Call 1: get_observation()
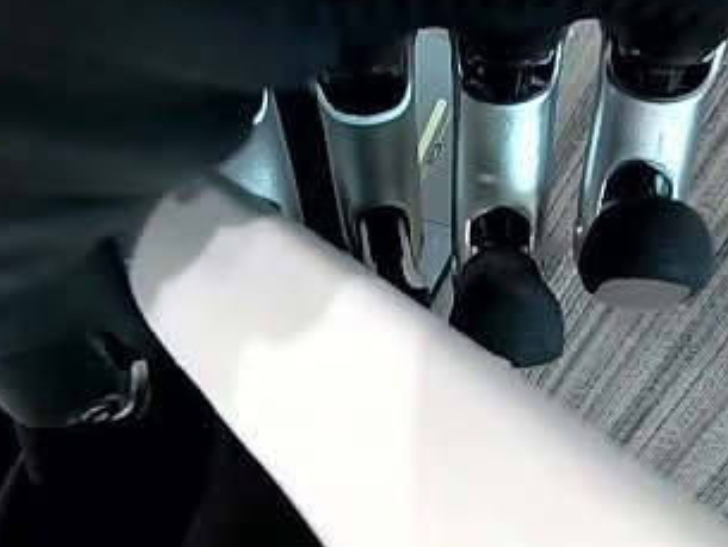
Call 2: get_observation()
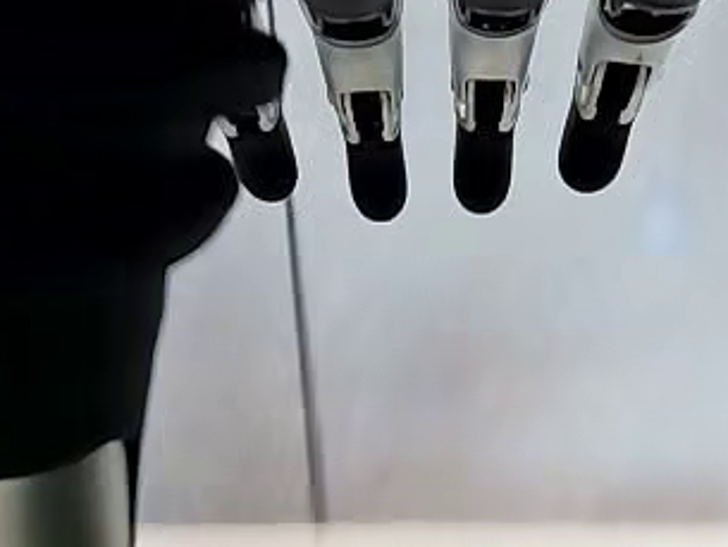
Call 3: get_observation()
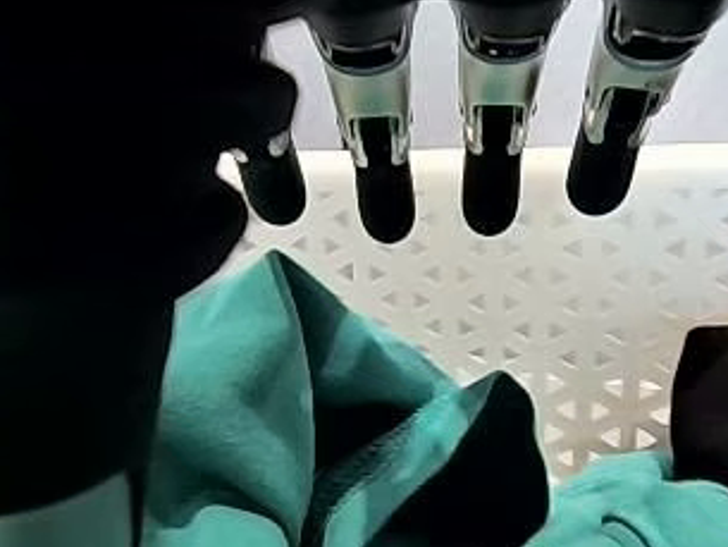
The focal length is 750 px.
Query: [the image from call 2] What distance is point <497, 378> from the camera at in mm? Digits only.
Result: 453
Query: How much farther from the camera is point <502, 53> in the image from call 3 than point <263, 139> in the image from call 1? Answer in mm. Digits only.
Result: 57
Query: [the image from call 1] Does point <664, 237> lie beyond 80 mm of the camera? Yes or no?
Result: yes
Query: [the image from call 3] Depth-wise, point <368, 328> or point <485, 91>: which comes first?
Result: point <485, 91>
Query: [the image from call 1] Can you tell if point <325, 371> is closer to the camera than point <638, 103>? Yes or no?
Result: yes
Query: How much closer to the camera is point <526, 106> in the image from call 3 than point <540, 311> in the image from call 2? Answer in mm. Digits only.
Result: 293
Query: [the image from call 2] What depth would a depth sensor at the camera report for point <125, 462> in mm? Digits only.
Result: 78
